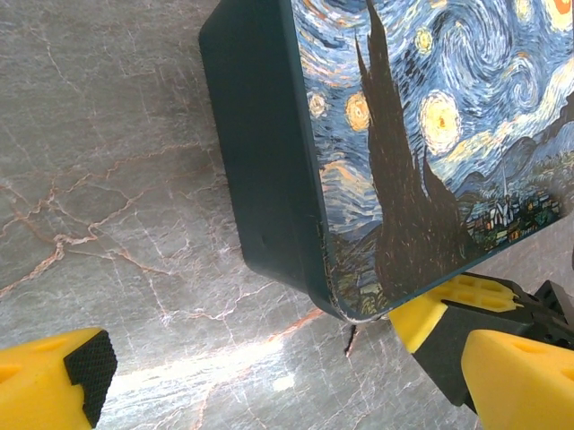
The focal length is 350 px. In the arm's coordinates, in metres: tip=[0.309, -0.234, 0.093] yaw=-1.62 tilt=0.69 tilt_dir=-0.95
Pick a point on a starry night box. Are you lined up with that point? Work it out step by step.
Starry night box: pixel (395, 132)
Spot straight below the gripper: (193, 285)
Error right in the picture ~ 0.046 m
Error up in the picture ~ 0.061 m
Picture right, in the arm's axes = (cos(yaw), sin(yaw)) = (cos(-1.62), sin(-1.62)) = (-0.049, -0.999)
Picture up, in the arm's axes = (-sin(yaw), cos(yaw)) = (0.999, -0.049)
Move = error right * picture right + error up * picture up = 0.046 * (-0.049, -0.999) + 0.061 * (0.999, -0.049) = (0.059, -0.049) m
Goal = tip + move = (0.309, -0.234) + (0.059, -0.049) = (0.368, -0.283) m
Distance to move = sqrt(0.059**2 + (-0.049)**2) = 0.077 m
Lined up (within 0.02 m)? 0.077 >= 0.02, so no
